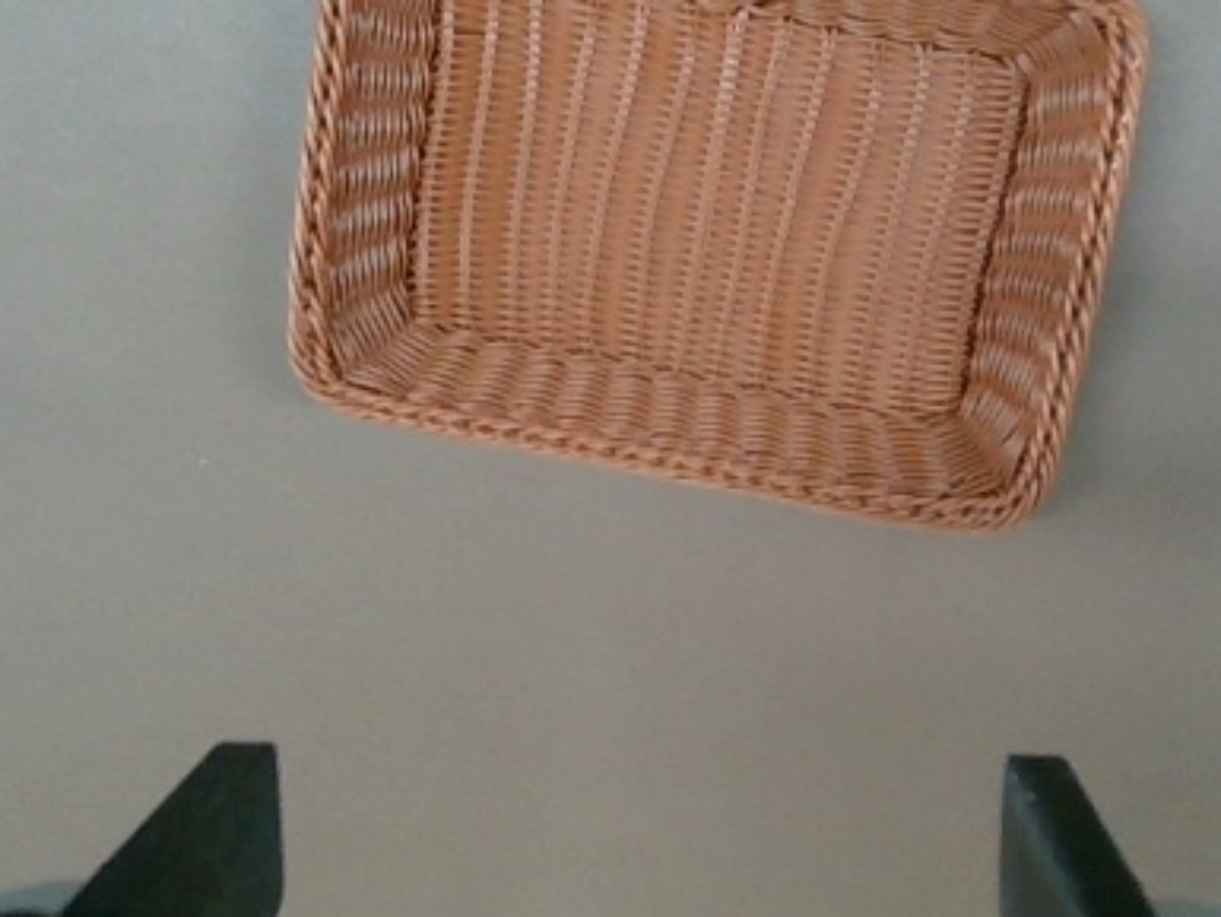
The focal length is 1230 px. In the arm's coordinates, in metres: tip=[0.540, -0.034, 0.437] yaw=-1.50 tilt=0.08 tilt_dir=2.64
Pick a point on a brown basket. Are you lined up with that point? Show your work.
Brown basket: at (715, 191)
Spot straight below the gripper: (737, 348)
Gap right in the image ≈ -0.009 m
Gap up in the image ≈ 0.074 m
Image right, in the arm's axes = (cos(yaw), sin(yaw)) = (cos(-1.50), sin(-1.50)) = (0.071, -0.997)
Image up, in the arm's axes = (-sin(yaw), cos(yaw)) = (0.997, 0.071)
Move = gap right · image right + gap up · image up = -0.009 · (0.071, -0.997) + 0.074 · (0.997, 0.071) = (0.073, 0.014) m
Target = tip + move = (0.540, -0.034) + (0.073, 0.014) = (0.613, -0.020) m
Length of the move = √(0.073² + 0.014²) = 0.074 m
Lined up (within 0.02 m)? 0.074 ≥ 0.02, so no
